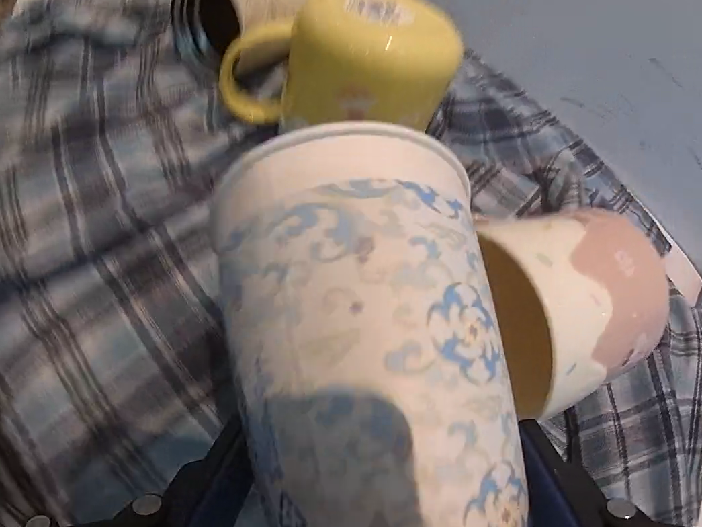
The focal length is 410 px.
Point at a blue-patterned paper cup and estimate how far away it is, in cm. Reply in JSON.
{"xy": [357, 306], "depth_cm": 7.9}
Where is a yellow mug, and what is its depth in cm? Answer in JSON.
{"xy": [372, 52], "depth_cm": 14.6}
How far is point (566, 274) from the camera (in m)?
0.125
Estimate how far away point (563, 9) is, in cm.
25.4
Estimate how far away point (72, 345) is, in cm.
14.2
